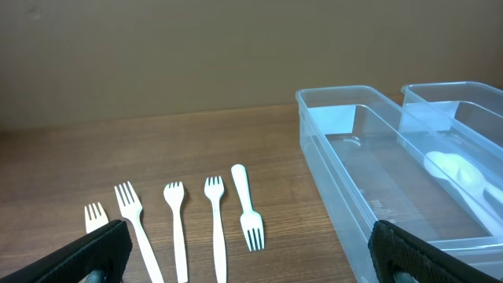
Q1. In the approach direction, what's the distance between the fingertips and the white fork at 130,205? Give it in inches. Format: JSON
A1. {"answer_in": 8.2}

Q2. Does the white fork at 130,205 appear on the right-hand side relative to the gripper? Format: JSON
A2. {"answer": false}

